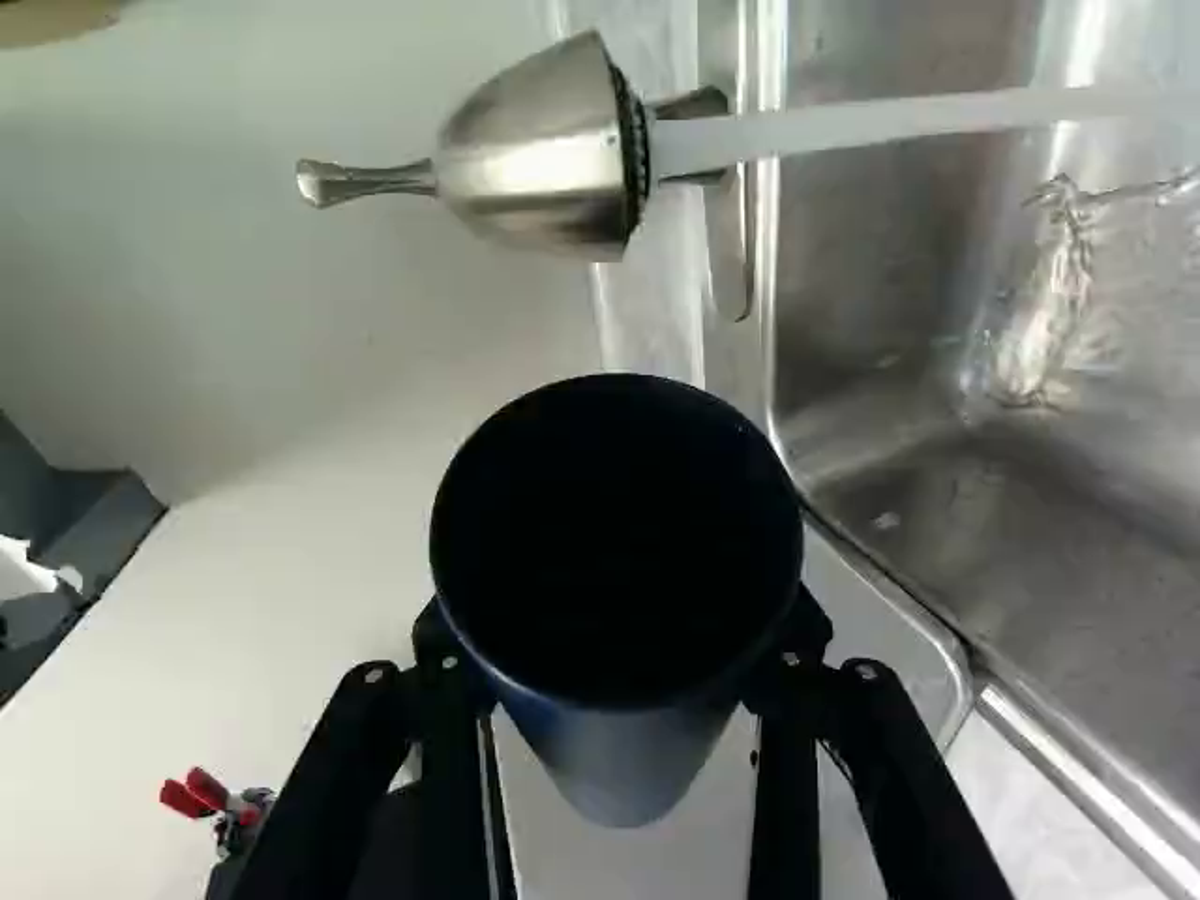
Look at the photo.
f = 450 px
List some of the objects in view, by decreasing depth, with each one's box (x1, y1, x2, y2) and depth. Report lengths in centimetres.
1. stainless steel sink: [699, 0, 1200, 896], 38.3 cm
2. metal faucet: [296, 32, 728, 261], 10.9 cm

